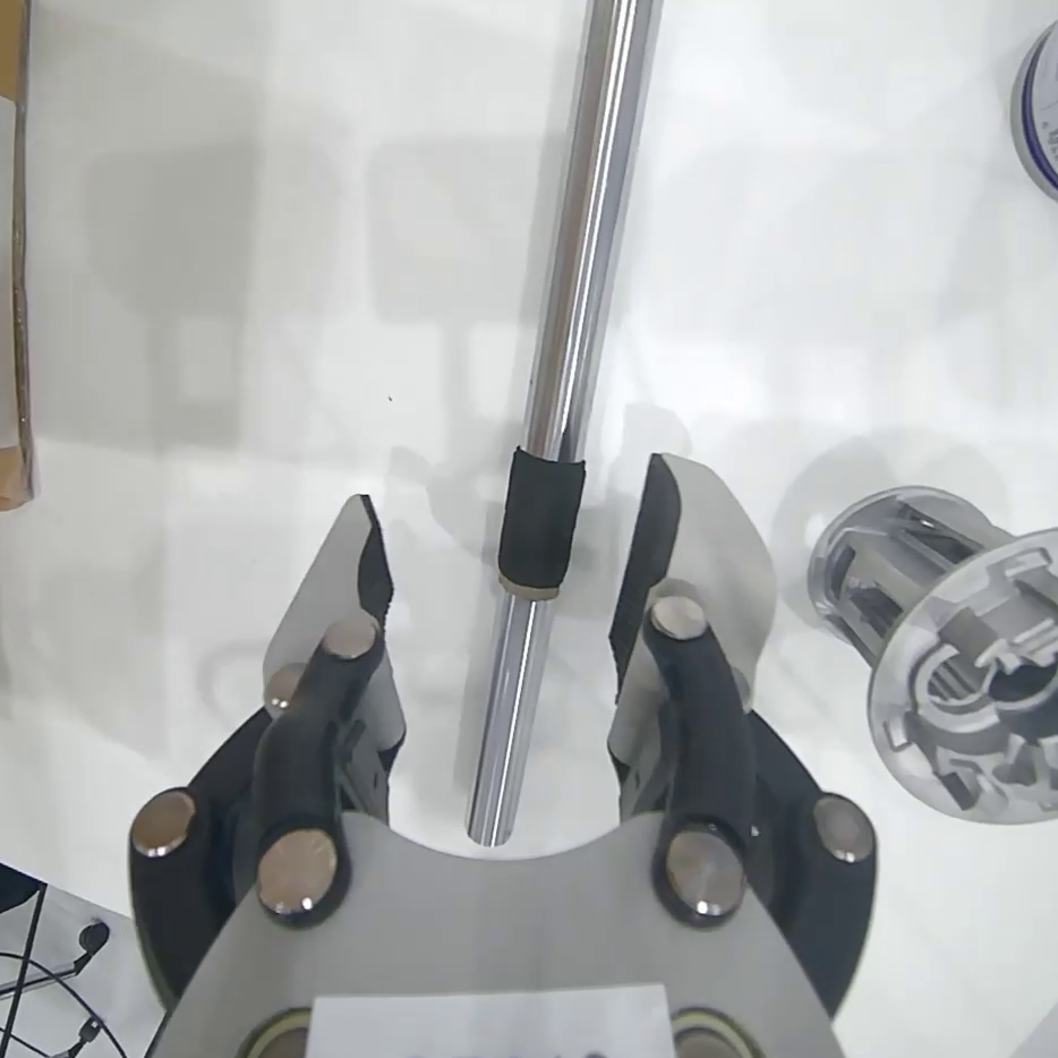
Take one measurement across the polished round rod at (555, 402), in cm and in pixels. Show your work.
Physical span ~ 1.6 cm
Edges: (526, 398), (589, 408)
Span in pixels = sqrt((589 - 526)**2 + (408 - 398)**2) = 64 px
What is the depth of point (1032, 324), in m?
0.12
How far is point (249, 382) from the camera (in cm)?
16.0
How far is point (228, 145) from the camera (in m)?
0.14
